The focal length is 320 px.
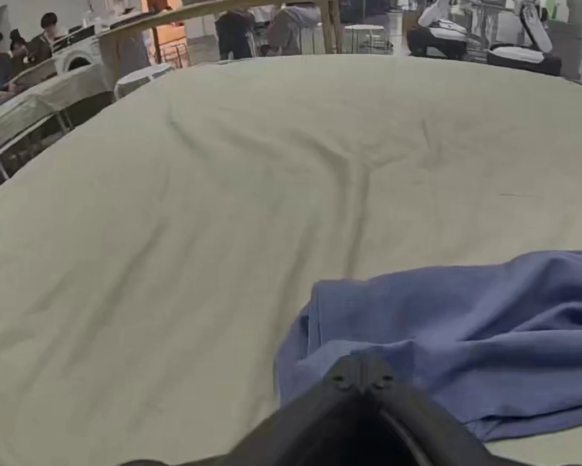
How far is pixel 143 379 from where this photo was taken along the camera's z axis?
194mm

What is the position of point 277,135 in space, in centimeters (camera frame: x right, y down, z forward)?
(-2.3, -14.0, 44.8)

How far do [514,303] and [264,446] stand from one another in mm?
142

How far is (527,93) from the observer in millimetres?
562

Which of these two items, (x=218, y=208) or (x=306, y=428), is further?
(x=218, y=208)

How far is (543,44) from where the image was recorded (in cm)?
187.1

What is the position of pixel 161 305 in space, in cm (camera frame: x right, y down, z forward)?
(-10.6, 5.7, 24.2)

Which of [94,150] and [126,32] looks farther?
[126,32]

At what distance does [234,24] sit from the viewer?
2.177 meters

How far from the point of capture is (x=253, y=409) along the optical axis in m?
0.172

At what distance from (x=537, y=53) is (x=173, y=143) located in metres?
3.102

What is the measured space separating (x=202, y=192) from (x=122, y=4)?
7975mm

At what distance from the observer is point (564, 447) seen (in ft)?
0.323

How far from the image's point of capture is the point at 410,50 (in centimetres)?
300.7

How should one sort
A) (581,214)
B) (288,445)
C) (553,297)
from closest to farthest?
(288,445) < (553,297) < (581,214)

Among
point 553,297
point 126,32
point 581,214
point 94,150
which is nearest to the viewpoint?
point 553,297

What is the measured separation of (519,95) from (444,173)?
1.571 ft

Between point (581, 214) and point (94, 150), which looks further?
point (94, 150)

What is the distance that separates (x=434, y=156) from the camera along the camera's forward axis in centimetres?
35.4

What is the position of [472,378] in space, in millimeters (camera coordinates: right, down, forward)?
(83, 71, 123)

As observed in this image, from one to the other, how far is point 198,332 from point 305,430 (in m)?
0.162

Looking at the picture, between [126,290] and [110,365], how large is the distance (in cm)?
7.2

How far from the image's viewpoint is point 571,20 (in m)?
1.789
